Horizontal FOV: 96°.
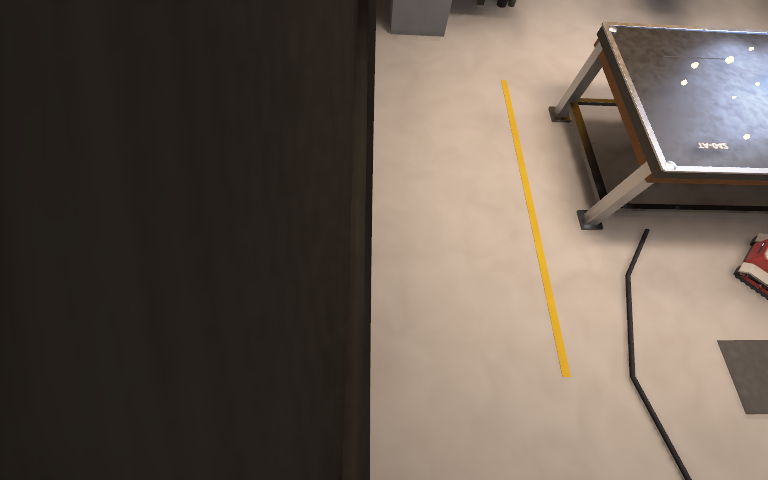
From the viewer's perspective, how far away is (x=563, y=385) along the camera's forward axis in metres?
2.43

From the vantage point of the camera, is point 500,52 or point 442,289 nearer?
point 442,289

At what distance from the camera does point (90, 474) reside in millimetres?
154

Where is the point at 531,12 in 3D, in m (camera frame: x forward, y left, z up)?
(4.172, -1.763, 2.720)

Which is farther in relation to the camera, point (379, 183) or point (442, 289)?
point (379, 183)

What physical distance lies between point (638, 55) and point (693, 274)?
70.51 inches

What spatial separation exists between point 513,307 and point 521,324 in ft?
0.44

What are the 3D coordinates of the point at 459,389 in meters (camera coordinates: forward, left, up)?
(2.386, -0.516, -1.022)

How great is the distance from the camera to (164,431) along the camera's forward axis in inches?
8.32

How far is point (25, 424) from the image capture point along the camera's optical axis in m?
0.12

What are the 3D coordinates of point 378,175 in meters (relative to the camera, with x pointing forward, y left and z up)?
(3.079, 0.049, 0.569)

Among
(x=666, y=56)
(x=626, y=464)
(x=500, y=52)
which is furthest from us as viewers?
(x=500, y=52)

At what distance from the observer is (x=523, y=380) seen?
2433 millimetres

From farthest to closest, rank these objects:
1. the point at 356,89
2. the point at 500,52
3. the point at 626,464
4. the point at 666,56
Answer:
the point at 500,52 → the point at 356,89 → the point at 666,56 → the point at 626,464

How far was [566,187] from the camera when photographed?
313.7 centimetres

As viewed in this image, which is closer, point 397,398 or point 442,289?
point 397,398

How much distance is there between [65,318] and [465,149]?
335.3 cm

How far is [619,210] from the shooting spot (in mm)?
2842

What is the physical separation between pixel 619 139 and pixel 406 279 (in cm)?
258.8

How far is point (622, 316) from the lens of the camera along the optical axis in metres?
2.67

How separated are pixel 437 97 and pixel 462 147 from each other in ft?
2.13

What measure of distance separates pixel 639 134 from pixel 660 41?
0.98m

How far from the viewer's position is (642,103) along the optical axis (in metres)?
2.42
